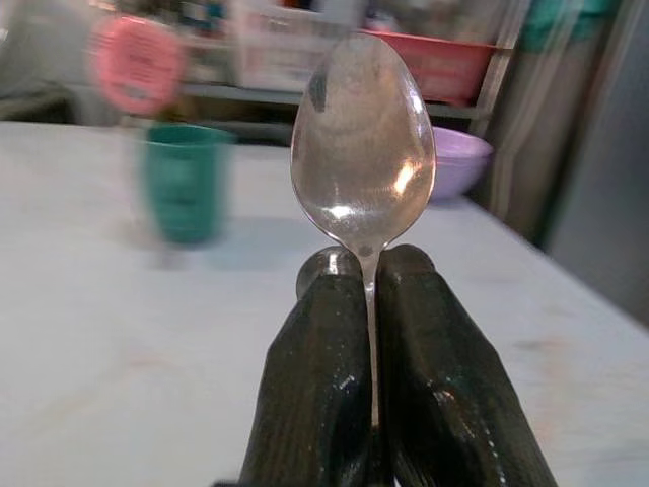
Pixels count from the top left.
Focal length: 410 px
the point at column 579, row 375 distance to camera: 25.9 centimeters
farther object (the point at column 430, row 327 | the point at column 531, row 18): The point at column 531, row 18
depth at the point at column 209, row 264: 32.7 centimeters
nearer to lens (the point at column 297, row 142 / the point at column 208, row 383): The point at column 297, row 142
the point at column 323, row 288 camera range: 7.6 centimeters
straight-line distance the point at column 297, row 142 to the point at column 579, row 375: 25.1 centimeters
